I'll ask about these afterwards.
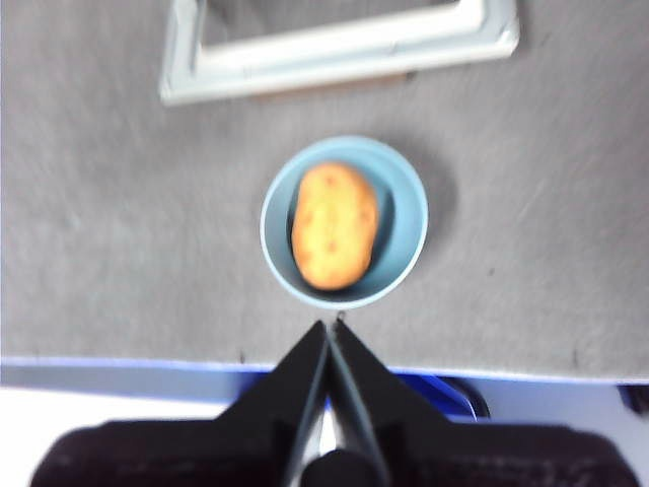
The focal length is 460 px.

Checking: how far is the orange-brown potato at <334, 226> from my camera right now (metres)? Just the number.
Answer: 0.305
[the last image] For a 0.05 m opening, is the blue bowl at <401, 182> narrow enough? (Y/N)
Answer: N
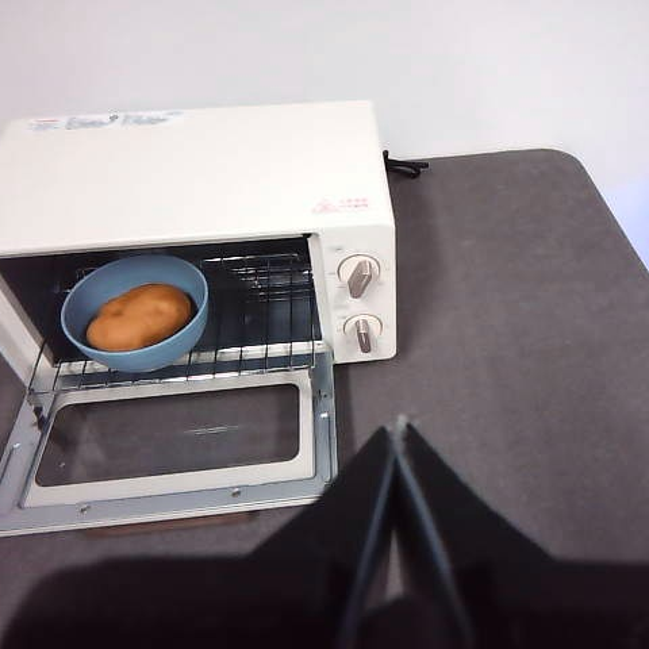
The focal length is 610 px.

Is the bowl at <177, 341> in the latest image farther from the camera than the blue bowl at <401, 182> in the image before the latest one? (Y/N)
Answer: Y
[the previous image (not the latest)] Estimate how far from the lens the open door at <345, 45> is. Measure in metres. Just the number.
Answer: 0.373
